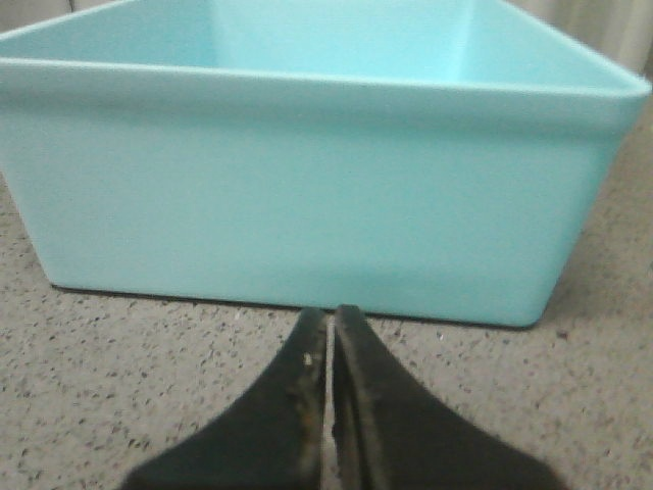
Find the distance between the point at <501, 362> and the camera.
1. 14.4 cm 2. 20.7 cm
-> 2.
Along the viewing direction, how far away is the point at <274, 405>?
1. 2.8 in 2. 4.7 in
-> 1.
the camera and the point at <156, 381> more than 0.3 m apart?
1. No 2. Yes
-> 1.
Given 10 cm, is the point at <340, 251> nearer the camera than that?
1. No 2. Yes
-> 1.
